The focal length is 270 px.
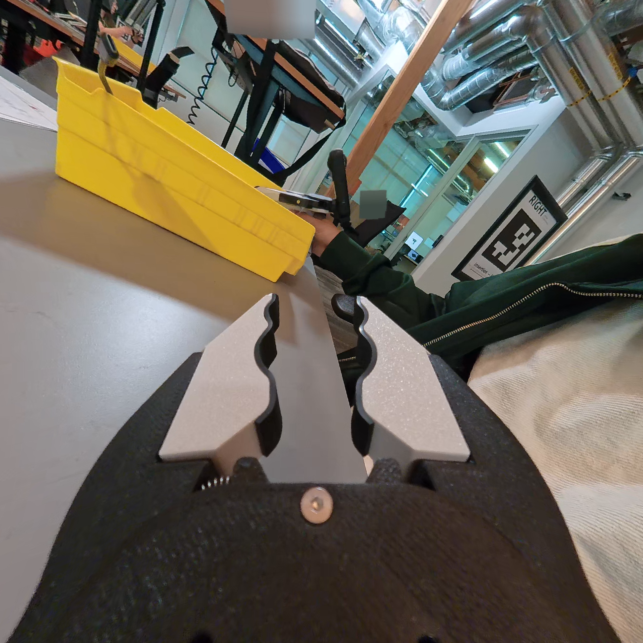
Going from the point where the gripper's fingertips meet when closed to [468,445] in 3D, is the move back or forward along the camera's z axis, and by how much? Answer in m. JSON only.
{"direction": "back", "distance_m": 0.088}

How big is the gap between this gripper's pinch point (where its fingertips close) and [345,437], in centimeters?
14.0

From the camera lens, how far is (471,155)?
3.481m

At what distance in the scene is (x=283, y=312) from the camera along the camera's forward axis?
347 mm

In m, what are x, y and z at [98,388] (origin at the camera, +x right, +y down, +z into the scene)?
(-0.122, 0.037, 0.147)

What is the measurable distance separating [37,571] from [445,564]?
13.3 centimetres

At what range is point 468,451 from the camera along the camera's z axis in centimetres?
6.3

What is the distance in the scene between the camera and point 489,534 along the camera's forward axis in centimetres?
4.7

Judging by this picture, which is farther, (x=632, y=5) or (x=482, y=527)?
(x=632, y=5)

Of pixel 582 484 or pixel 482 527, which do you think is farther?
pixel 582 484

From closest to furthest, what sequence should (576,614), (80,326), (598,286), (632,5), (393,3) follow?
(576,614), (80,326), (598,286), (632,5), (393,3)

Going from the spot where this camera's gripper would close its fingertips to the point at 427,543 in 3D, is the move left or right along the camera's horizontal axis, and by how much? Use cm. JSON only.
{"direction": "right", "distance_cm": 1.8}

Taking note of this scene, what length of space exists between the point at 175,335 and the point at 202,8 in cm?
749.7

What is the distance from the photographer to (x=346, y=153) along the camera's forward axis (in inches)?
194.85

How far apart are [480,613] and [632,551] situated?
225mm

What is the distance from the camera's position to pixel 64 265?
0.200 meters

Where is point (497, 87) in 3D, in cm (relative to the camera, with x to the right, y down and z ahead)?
(208.2, -276.4, 319.2)

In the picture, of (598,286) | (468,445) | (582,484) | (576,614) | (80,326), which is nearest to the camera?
(576,614)

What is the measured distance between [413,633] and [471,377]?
34.2 centimetres

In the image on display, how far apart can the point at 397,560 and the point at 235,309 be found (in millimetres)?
272

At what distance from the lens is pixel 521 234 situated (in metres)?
0.812

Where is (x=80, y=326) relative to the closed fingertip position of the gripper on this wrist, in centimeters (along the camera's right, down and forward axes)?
(-15.2, 1.7, 1.7)

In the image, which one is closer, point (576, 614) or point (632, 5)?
point (576, 614)

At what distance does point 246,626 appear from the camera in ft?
0.123

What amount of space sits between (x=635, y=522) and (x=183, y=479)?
26.2 cm

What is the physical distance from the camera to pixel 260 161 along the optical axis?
2.595m

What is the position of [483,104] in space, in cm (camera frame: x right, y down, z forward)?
(204.8, -273.7, 340.5)
